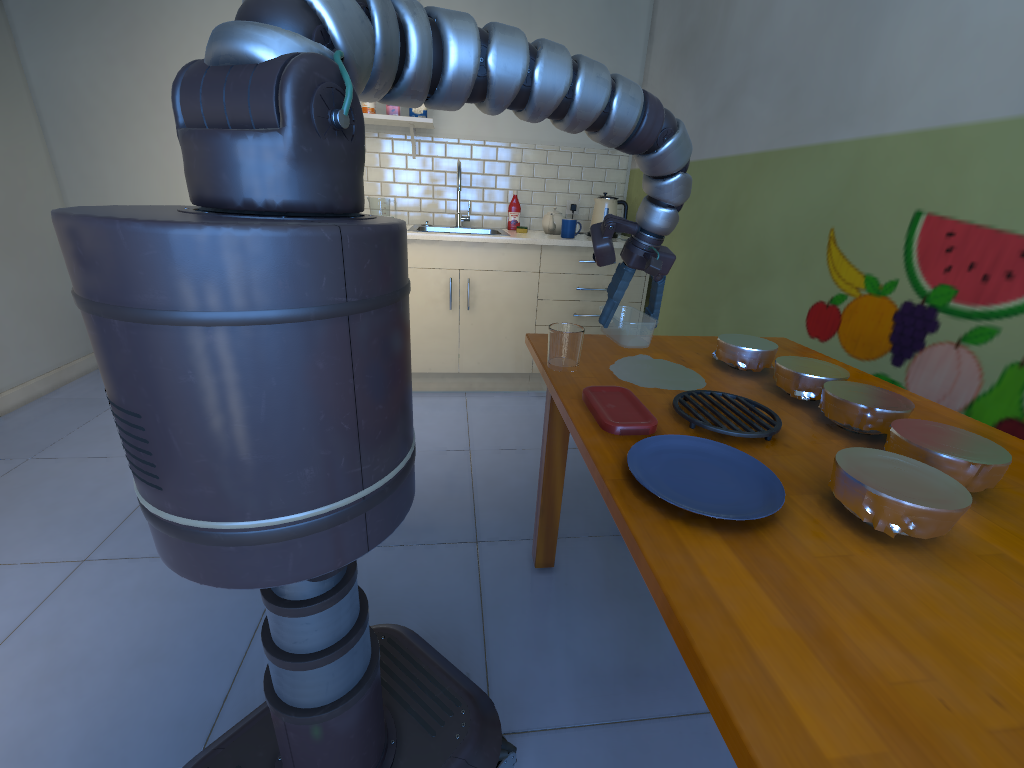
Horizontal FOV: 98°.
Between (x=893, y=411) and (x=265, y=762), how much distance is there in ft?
3.893

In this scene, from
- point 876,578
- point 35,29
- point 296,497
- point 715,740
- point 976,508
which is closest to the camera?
point 296,497

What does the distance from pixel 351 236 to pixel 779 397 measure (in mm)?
883

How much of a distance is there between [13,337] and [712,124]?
3459 mm

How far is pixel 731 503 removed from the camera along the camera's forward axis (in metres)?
0.565

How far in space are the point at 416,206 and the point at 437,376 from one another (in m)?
1.054

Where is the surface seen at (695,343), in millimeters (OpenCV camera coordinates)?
(511, -113, 1247)

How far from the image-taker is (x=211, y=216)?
37.2 cm

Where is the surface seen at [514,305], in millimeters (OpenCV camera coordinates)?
(14, -432, 2462)

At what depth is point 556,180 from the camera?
2.777 metres

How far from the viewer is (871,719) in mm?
337

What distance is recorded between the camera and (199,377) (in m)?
0.350

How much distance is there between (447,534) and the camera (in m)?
1.566

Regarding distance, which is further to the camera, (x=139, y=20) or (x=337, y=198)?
(x=139, y=20)

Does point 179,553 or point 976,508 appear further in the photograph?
point 976,508

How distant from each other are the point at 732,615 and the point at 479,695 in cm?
69.6

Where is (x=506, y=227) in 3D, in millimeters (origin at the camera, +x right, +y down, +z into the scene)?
(-35, -996, 2850)

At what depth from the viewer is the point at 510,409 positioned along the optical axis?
8.249ft

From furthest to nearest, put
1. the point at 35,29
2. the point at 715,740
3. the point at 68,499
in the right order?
the point at 35,29 → the point at 68,499 → the point at 715,740

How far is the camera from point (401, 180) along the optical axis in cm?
266.9

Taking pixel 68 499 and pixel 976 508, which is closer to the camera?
pixel 976 508

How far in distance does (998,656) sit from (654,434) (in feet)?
1.394

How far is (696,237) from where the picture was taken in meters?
2.054
